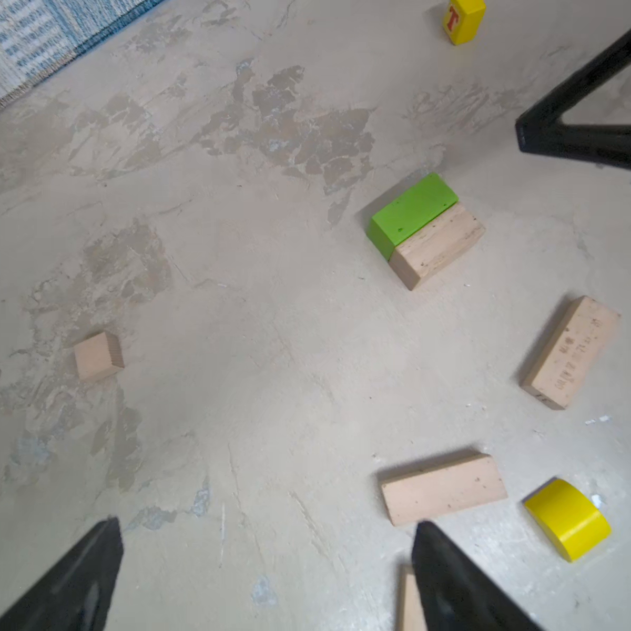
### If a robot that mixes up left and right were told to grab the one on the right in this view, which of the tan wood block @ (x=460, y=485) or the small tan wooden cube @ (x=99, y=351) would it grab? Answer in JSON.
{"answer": "the small tan wooden cube"}

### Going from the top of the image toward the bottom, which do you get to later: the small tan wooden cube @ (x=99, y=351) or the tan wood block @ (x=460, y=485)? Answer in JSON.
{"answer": "the tan wood block"}

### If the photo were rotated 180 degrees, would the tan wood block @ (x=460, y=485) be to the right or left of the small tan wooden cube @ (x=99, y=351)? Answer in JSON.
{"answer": "left"}

